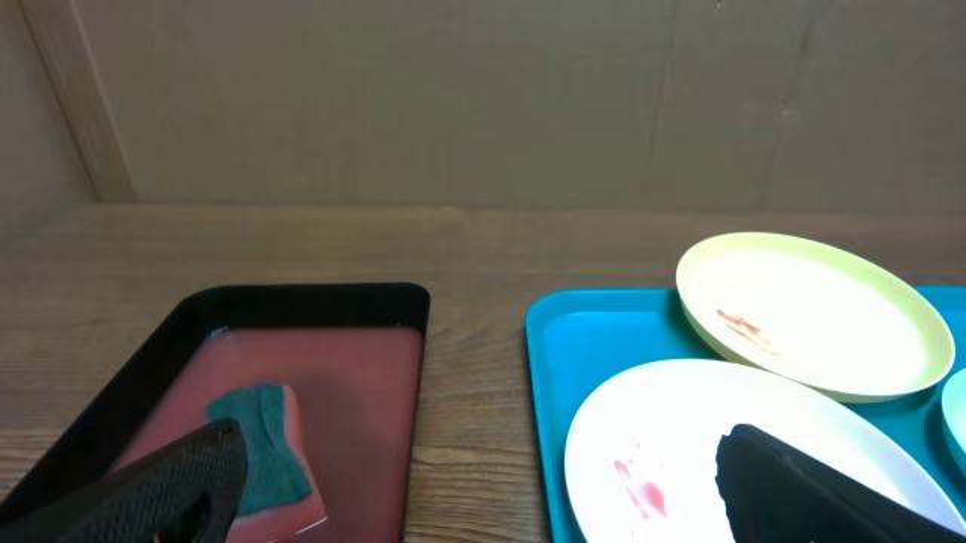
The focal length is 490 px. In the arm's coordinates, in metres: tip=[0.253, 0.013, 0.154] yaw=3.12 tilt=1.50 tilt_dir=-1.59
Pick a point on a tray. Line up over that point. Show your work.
Tray: pixel (551, 376)
Spot straight below the gripper: below the picture
Error right in the picture ~ 0.048 m
Error up in the picture ~ 0.195 m
Picture right, in the arm's axes = (cos(yaw), sin(yaw)) = (cos(3.12), sin(3.12)) = (-1.000, 0.022)
Picture up, in the arm's axes = (-sin(yaw), cos(yaw)) = (-0.022, -1.000)
Move = error right * picture right + error up * picture up = 0.048 * (-1.000, 0.022) + 0.195 * (-0.022, -1.000) = (-0.052, -0.194) m
Target = tip + move = (0.253, 0.013) + (-0.052, -0.194) = (0.201, -0.181) m
Length of the move = sqrt((-0.052)**2 + (-0.194)**2) = 0.201 m
Lined up before the move (within 0.02 m)? 0.201 >= 0.02, so no
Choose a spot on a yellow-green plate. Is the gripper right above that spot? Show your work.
Yellow-green plate: pixel (817, 308)
Spot straight below the gripper: below the picture
Error right in the picture ~ 0.275 m
Error up in the picture ~ 0.269 m
Picture right, in the arm's axes = (cos(yaw), sin(yaw)) = (cos(3.12), sin(3.12)) = (-1.000, 0.022)
Picture up, in the arm's axes = (-sin(yaw), cos(yaw)) = (-0.022, -1.000)
Move = error right * picture right + error up * picture up = 0.275 * (-1.000, 0.022) + 0.269 * (-0.022, -1.000) = (-0.281, -0.263) m
Target = tip + move = (0.253, 0.013) + (-0.281, -0.263) = (-0.028, -0.250) m
Length of the move = sqrt((-0.281)**2 + (-0.263)**2) = 0.385 m
Lined up (within 0.02 m)? 0.385 >= 0.02, so no
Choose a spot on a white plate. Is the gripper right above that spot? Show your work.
White plate: pixel (681, 438)
Spot straight below the gripper: below the picture
Error right in the picture ~ 0.119 m
Error up in the picture ~ 0.138 m
Picture right, in the arm's axes = (cos(yaw), sin(yaw)) = (cos(3.12), sin(3.12)) = (-1.000, 0.022)
Picture up, in the arm's axes = (-sin(yaw), cos(yaw)) = (-0.022, -1.000)
Move = error right * picture right + error up * picture up = 0.119 * (-1.000, 0.022) + 0.138 * (-0.022, -1.000) = (-0.122, -0.135) m
Target = tip + move = (0.253, 0.013) + (-0.122, -0.135) = (0.131, -0.122) m
Length of the move = sqrt((-0.122)**2 + (-0.135)**2) = 0.182 m
Lined up (within 0.02 m)? 0.182 >= 0.02, so no
